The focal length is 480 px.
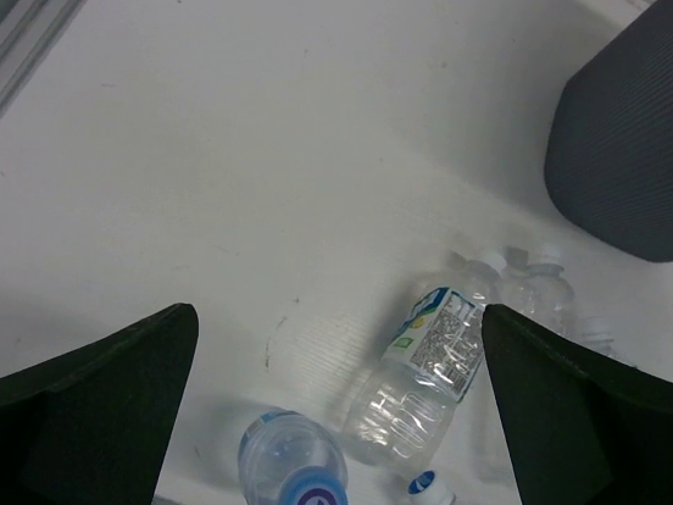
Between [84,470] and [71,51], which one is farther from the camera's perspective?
[71,51]

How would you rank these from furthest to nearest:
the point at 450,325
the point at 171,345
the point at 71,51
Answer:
the point at 71,51, the point at 450,325, the point at 171,345

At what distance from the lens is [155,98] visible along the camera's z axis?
16.08 inches

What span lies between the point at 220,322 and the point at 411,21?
1.165 feet

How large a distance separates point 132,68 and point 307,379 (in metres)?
0.299

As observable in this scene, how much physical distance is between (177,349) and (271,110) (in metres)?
0.331

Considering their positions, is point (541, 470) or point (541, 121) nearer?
point (541, 470)

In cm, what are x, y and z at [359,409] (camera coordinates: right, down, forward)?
(1.7, 11.8, 35.5)

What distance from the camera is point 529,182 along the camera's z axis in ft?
1.569

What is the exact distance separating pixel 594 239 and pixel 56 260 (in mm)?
492

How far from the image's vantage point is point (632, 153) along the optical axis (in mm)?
378

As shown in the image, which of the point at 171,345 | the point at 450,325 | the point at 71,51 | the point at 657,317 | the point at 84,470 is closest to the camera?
the point at 84,470

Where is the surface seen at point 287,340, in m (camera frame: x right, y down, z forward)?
(-0.040, 0.072, 0.387)

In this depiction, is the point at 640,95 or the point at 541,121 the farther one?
the point at 541,121

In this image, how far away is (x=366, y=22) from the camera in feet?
1.558

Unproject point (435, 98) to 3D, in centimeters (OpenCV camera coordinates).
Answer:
(9.9, -15.4, 47.4)

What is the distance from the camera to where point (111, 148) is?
0.391 meters

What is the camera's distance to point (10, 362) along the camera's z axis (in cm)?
34.1

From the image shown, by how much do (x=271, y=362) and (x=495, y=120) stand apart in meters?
0.328

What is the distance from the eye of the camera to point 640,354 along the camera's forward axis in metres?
0.463

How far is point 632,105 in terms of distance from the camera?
0.376 m

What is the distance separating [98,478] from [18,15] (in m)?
0.446

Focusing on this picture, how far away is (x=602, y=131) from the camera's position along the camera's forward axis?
407mm
